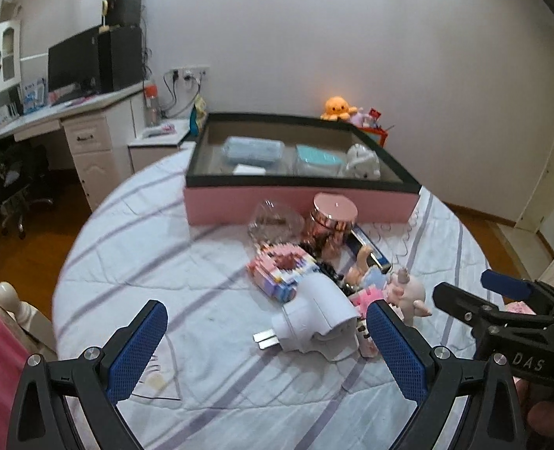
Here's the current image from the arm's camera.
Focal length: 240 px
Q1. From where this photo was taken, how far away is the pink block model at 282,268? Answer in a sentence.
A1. The depth of the pink block model at 282,268 is 193 millimetres.

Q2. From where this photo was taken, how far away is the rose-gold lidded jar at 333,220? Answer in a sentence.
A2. The depth of the rose-gold lidded jar at 333,220 is 207 millimetres.

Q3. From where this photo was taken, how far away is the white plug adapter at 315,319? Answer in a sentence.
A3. The depth of the white plug adapter at 315,319 is 139 millimetres.

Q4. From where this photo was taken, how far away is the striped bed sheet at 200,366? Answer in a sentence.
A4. The depth of the striped bed sheet at 200,366 is 136 millimetres.

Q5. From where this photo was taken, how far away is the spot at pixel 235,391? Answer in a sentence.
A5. The depth of the spot at pixel 235,391 is 127 millimetres.

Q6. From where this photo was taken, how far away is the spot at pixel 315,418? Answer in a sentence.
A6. The depth of the spot at pixel 315,418 is 117 millimetres.

